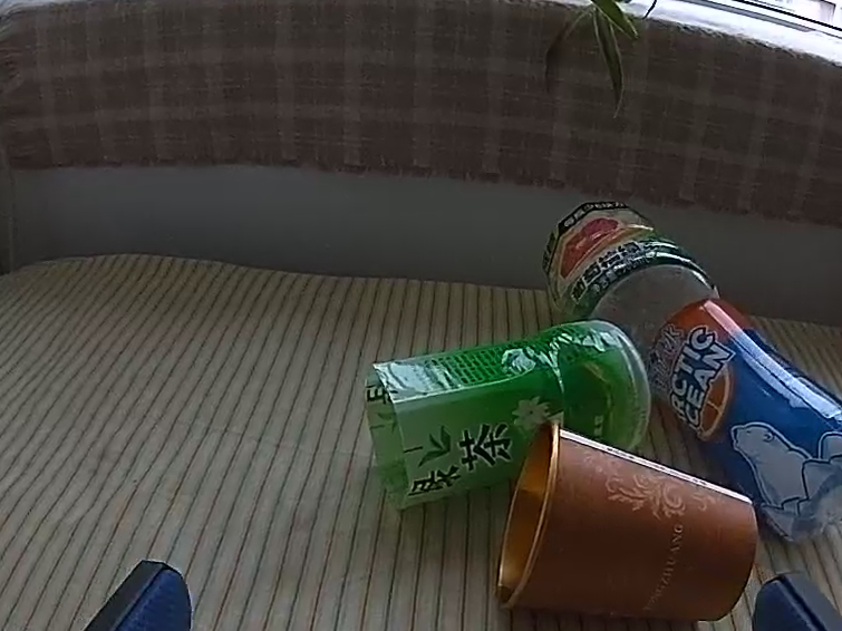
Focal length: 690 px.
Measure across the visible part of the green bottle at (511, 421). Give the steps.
Actual size ≈ 5.4 cm
Opposite edges: (494, 343), (521, 465)
Size in pixels = √((521 − 494)² + (465 − 343)²) = 125 px
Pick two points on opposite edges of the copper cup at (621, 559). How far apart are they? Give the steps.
Actual size ≈ 5.7 cm
Opposite edges: (601, 613), (657, 464)
Size in pixels = √((657 − 601)² + (613 − 464)²) = 159 px
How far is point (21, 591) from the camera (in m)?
0.227
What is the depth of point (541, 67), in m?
0.430
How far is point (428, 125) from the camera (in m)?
0.453
